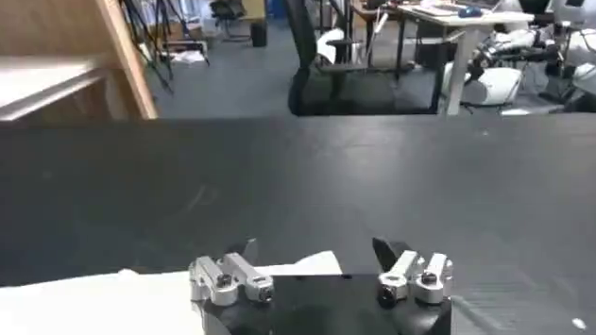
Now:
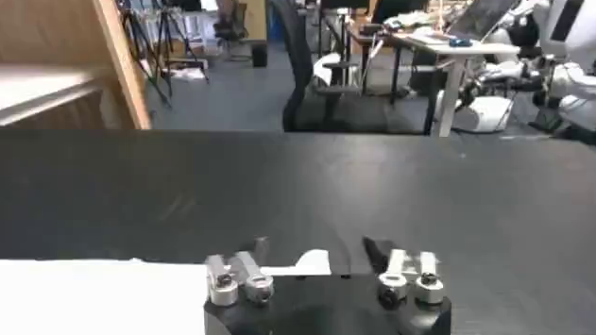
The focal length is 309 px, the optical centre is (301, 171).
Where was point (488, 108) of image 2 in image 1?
[497, 80]
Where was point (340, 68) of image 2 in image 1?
[344, 45]
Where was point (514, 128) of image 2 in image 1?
[524, 100]
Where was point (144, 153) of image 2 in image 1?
[159, 143]
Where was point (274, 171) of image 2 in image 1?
[293, 157]
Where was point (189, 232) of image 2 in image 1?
[216, 223]
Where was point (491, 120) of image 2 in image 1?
[500, 92]
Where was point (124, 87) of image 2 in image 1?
[127, 73]
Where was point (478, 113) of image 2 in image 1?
[486, 86]
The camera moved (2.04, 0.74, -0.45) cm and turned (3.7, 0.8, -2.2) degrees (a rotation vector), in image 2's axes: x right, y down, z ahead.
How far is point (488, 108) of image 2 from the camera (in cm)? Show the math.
In image 1: (497, 80)
Lens distortion: small
Corrected for the turn = (497, 80) rotated by (-3.7, -0.8, 2.2) degrees = (491, 109)
Parallax in x = 491 - 488 = 3 px, too small to triangulate
Estimated depth ≈ 244.1 cm
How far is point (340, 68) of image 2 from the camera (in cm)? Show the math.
In image 1: (344, 45)
Lens distortion: small
Corrected for the turn = (344, 45) rotated by (-3.7, -0.8, 2.2) degrees = (343, 70)
Parallax in x = 343 - 340 = 3 px, too small to triangulate
Estimated depth ≈ 186.5 cm
